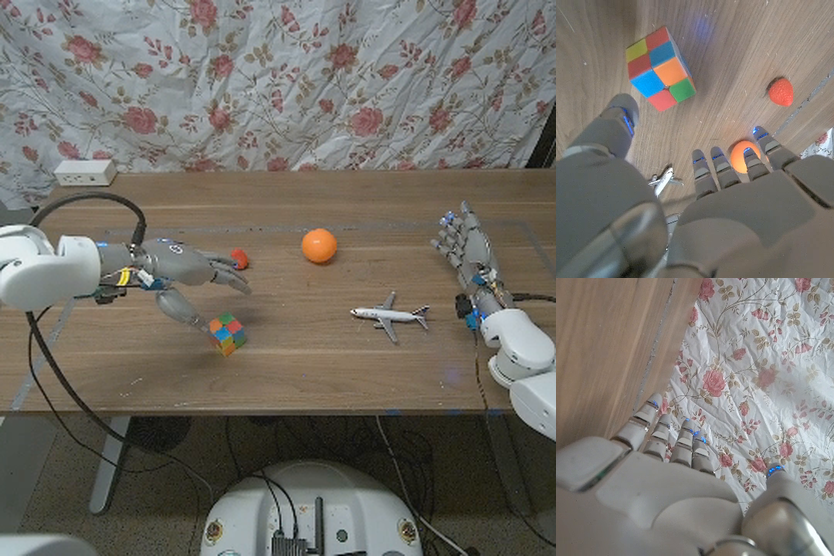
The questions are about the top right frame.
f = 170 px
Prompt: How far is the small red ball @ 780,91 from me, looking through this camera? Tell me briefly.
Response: The camera is 27.0cm from the small red ball @ 780,91.

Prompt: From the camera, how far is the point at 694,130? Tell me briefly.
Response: I'd estimate 34.5cm.

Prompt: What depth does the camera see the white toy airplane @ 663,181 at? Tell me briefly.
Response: Approximately 43.6cm.

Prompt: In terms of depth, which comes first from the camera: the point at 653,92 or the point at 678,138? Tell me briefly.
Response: The point at 653,92 is closest.

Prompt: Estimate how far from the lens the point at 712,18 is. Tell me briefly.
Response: 19.4cm or so.

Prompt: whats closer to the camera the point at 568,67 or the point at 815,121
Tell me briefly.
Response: That's the point at 568,67.

